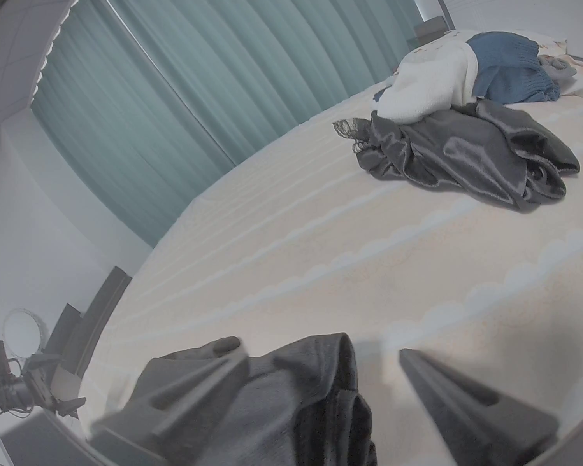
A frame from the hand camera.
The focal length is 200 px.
Which object, the spot at 158,172 or the spot at 405,364, has more distance to the camera?
Answer:
the spot at 158,172
Distance, the spot at 492,299 to the spot at 498,288, in millimetres?
Answer:
9 mm
Between the spot at 166,331 and the spot at 492,299, which is at greater depth?
Answer:
the spot at 166,331
camera to the spot at 220,265 distance pls
I need it in millimetres.
Answer:
322 mm
When you look at this photo, can you tell me which of the two, the spot at 437,118 or the spot at 498,288, is positioned farther away from the camera that took it?
Answer:
the spot at 437,118
